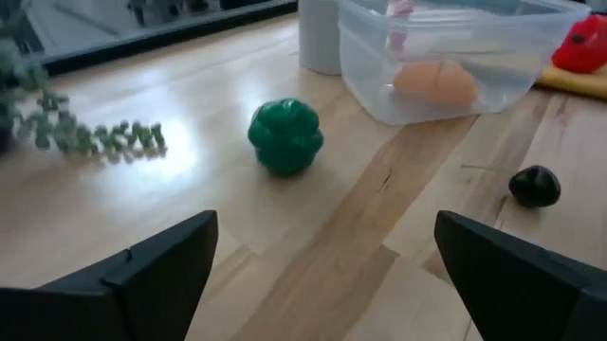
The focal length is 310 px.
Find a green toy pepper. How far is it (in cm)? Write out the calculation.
Position in the image: (284, 135)
Endpoints: (276, 101), (295, 174)
Apparent span = √((295 − 276)² + (174 − 101)²) = 75 px
Physical span ≈ 4.8 cm
Depth = focal length × physical span ÷ apparent span = 310 × 4.8 ÷ 75 = 19.8 cm
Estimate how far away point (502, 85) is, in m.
0.251
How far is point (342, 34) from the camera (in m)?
0.269
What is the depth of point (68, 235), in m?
0.172
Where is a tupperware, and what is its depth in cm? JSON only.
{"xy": [446, 57], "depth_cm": 21.7}
